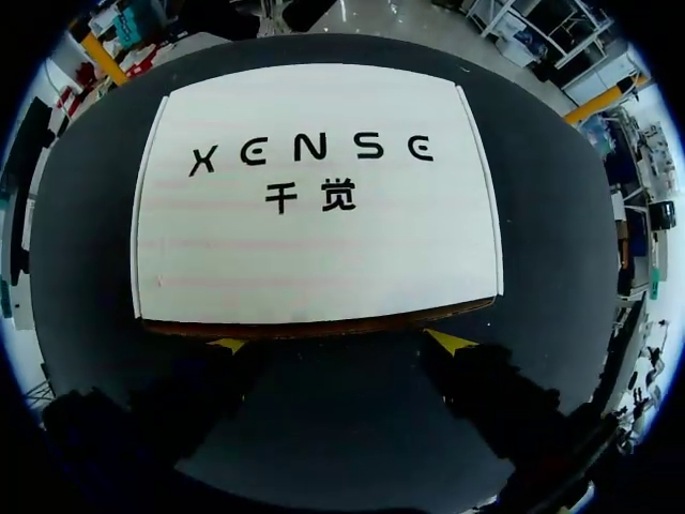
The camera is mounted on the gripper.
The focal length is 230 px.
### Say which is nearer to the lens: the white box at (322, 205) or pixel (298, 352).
white box at (322, 205)

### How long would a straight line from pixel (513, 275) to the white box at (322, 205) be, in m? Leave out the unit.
0.161

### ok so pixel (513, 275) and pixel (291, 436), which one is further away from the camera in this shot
pixel (513, 275)

